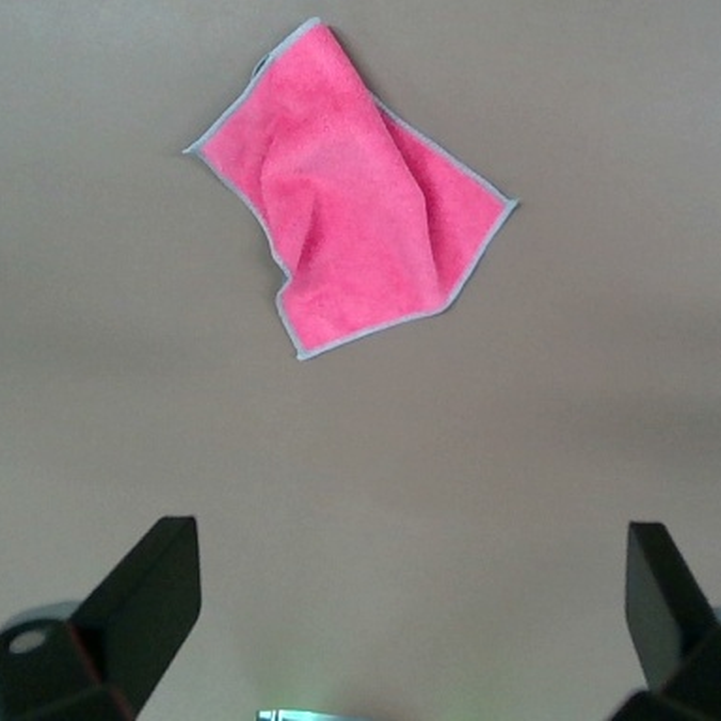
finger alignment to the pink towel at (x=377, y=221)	Left by 56 millimetres; up by 52 millimetres
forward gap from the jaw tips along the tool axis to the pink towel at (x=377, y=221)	416 millimetres
